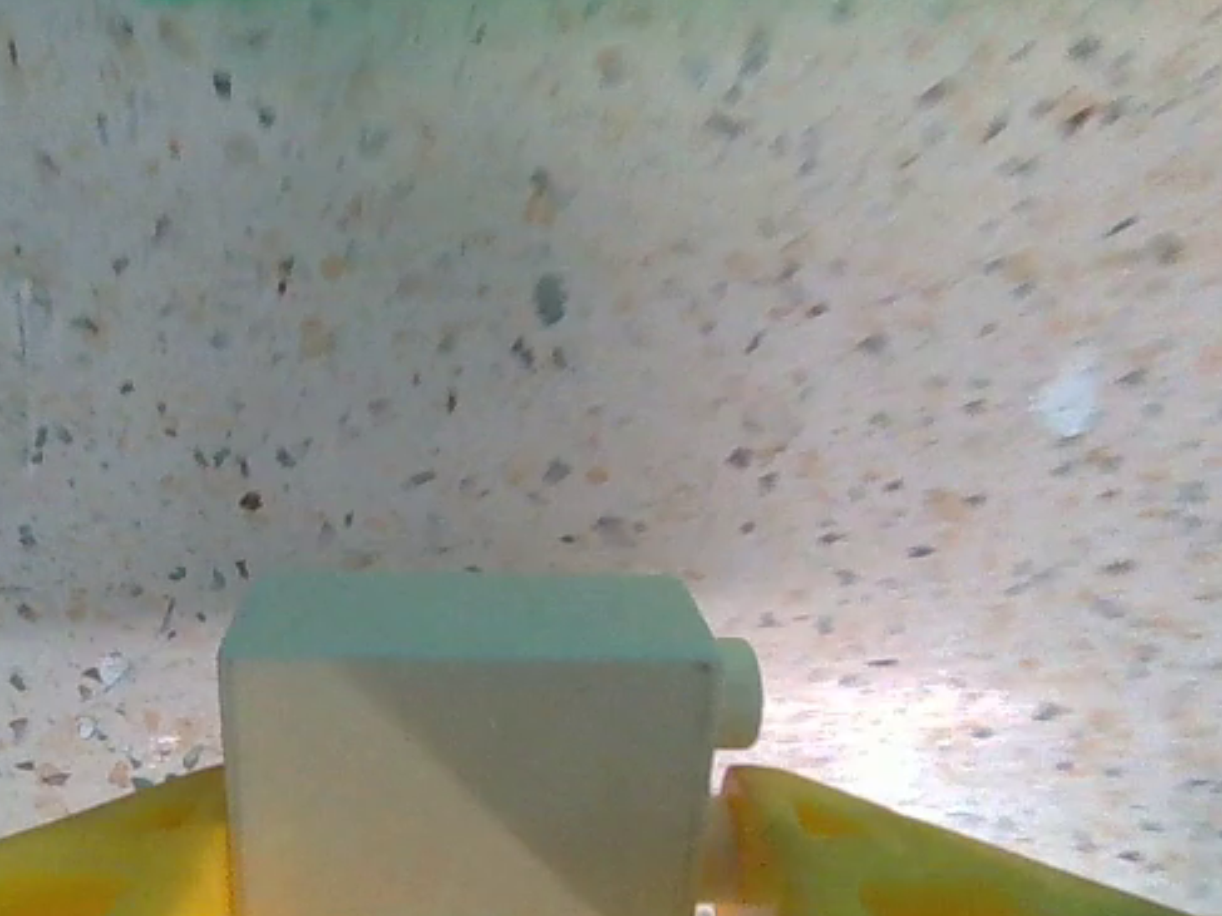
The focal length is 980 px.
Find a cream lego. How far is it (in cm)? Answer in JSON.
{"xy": [465, 794], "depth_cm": 7.9}
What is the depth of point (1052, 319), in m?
0.113
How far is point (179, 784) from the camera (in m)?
0.084
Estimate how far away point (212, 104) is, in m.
0.103
